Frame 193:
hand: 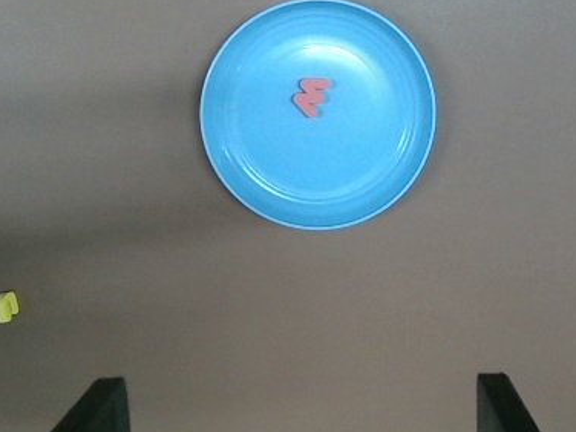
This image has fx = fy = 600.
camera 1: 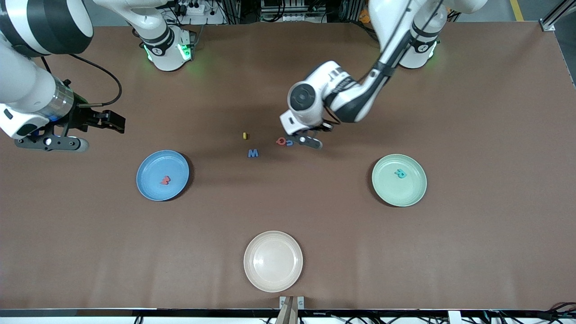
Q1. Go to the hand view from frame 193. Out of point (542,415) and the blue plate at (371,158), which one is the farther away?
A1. point (542,415)

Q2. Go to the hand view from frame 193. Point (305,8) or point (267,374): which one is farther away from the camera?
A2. point (267,374)

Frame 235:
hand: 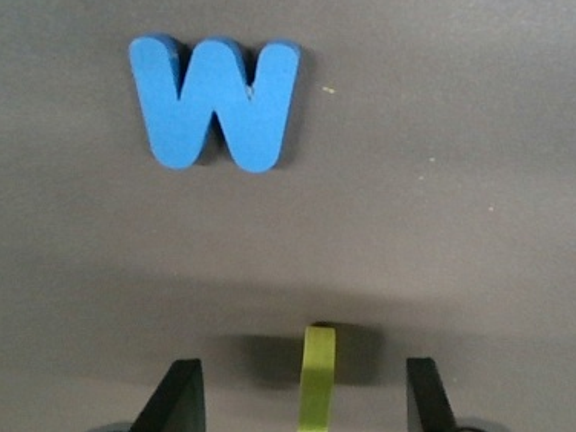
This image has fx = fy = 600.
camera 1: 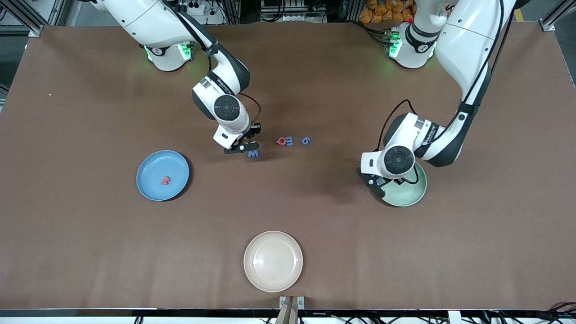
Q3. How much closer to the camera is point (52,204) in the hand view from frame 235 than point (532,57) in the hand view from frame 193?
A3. 33.1cm

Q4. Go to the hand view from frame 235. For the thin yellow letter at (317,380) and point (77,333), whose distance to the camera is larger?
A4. point (77,333)

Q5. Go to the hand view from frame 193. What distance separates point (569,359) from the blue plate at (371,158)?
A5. 30.0cm

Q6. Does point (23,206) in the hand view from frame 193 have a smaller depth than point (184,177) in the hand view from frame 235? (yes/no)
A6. no

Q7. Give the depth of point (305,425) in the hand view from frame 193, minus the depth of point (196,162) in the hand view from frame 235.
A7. 47.1cm

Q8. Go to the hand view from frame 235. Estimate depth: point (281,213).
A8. 15.8cm

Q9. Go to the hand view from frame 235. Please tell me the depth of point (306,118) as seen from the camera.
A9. 14.7cm

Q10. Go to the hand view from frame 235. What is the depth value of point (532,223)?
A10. 15.3cm

